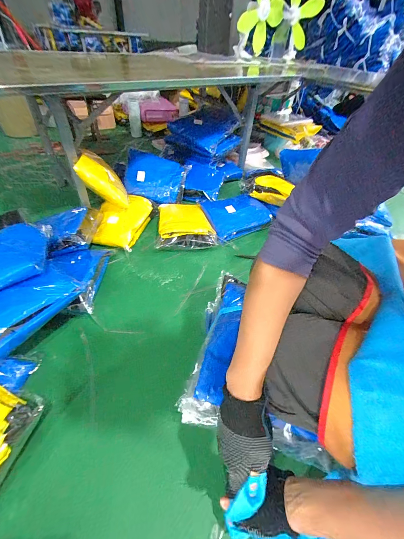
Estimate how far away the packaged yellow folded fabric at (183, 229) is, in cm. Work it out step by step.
Edge pixels: (158, 231), (216, 232)
Actual span ≈ 22.4 cm
Span in pixels = √((216 - 158)² + (232 - 231)²) = 58 px
Focal length ≈ 230 px
Distance from the camera = focal length · actual span / span in pixels = 230 · 22.4 / 58 = 88.8 cm
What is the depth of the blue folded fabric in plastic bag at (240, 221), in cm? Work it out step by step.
Edge pixels: (211, 224), (264, 204)
Actual span ≈ 23.4 cm
Span in pixels = √((264 - 211)² + (224 - 204)²) = 57 px
Distance from the camera = focal length · actual span / span in pixels = 230 · 23.4 / 57 = 94.4 cm
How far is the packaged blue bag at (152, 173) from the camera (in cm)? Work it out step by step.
Edge pixels: (125, 168), (184, 189)
Actual span ≈ 25.8 cm
Span in pixels = √((184 - 125)² + (189 - 168)²) = 63 px
Distance from the camera = focal length · actual span / span in pixels = 230 · 25.8 / 63 = 94.2 cm
